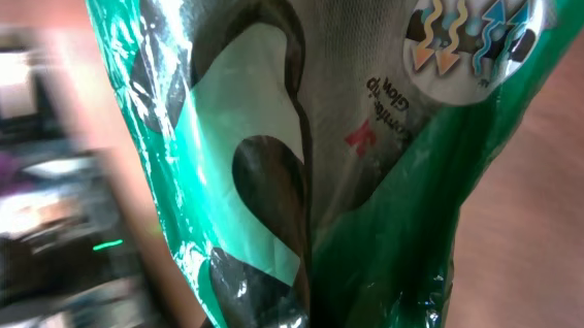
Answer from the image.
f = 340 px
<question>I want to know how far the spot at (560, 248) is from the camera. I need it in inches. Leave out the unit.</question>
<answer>4.3</answer>
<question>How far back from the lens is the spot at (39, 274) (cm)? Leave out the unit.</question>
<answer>31.5</answer>
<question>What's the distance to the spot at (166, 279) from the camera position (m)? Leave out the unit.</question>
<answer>0.325</answer>
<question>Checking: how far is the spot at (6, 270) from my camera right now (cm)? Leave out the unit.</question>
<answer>30.1</answer>
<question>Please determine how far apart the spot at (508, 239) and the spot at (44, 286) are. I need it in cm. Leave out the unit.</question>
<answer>38.3</answer>
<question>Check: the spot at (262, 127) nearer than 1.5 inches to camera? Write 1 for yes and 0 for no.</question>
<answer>0</answer>
